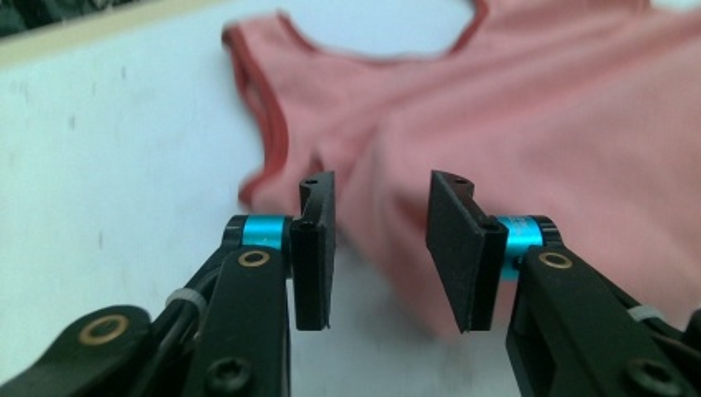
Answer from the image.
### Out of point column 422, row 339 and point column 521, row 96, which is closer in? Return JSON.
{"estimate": "point column 422, row 339"}

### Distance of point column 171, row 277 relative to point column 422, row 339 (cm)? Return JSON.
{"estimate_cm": 11.3}

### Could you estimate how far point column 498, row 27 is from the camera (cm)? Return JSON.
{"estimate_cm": 26.3}

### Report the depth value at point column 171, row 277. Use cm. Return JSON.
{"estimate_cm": 16.1}

